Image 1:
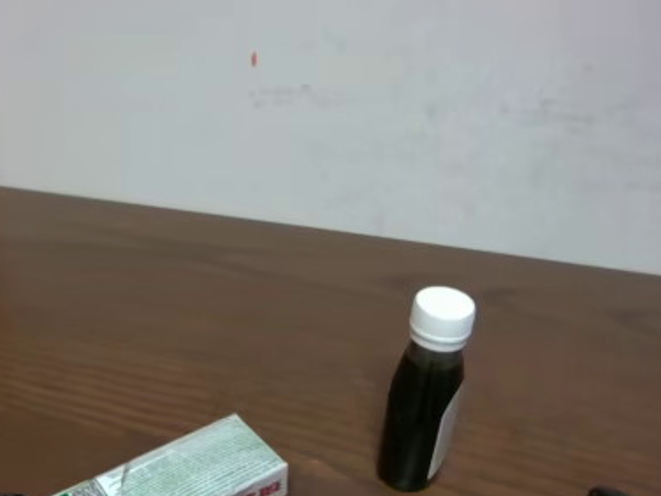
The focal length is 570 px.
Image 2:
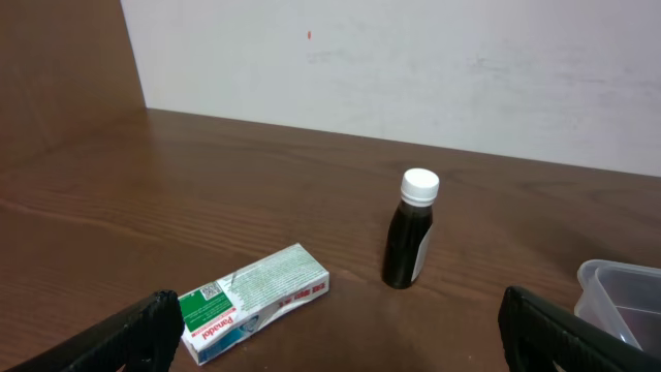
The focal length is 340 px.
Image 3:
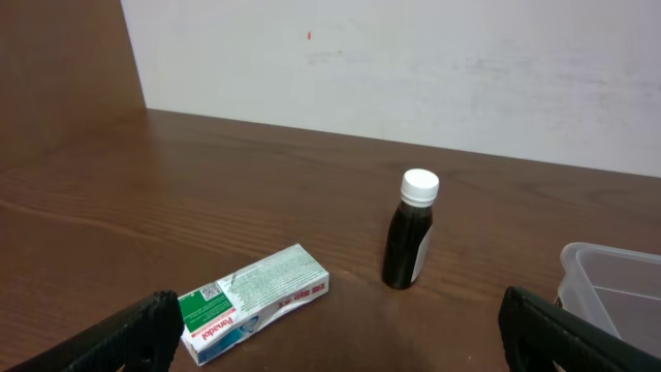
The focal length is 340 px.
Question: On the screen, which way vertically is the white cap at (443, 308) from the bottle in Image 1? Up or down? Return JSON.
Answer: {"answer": "up"}

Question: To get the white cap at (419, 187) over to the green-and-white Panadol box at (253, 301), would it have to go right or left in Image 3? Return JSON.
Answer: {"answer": "left"}

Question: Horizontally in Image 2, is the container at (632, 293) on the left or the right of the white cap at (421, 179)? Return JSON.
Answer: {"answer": "right"}

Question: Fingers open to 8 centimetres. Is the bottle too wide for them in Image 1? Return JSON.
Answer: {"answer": false}

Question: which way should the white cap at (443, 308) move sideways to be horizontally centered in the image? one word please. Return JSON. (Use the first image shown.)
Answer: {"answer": "left"}

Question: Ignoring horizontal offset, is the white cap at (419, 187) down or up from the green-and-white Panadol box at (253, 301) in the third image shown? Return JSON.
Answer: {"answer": "up"}

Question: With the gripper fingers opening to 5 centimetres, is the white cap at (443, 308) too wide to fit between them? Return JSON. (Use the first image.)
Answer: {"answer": false}

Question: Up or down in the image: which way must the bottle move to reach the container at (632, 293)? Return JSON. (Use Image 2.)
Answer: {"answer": "down"}

